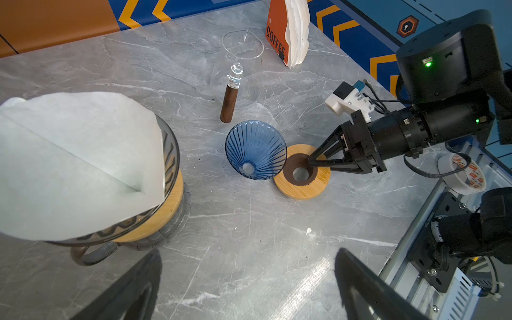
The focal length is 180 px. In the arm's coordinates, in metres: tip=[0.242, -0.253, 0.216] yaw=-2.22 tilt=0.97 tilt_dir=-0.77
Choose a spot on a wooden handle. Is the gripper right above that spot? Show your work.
Wooden handle: at (230, 97)
Going straight down, the gripper lands at: (223, 260)
Offset right in the image ~ -0.008 m, after correcting for the viewing angle (in raw pixels, the point is right of the landing spot)
Offset up in the image ~ 0.231 m
Image right, in the arm's axes = (cos(yaw), sin(yaw)) = (cos(-2.22), sin(-2.22)) = (-0.605, -0.797)
Image up, in the arm's axes = (-sin(yaw), cos(yaw)) = (0.797, -0.605)
Move = offset right * image right + offset up * image up = -0.008 * (-0.605, -0.797) + 0.231 * (0.797, -0.605) = (0.189, -0.133) m
Goal = tip + move = (0.242, -0.253) + (0.189, -0.133) = (0.431, -0.386) m
Length of the move = sqrt(0.189**2 + (-0.133)**2) = 0.231 m
Lined up (within 0.02 m)? 0.231 >= 0.02, so no
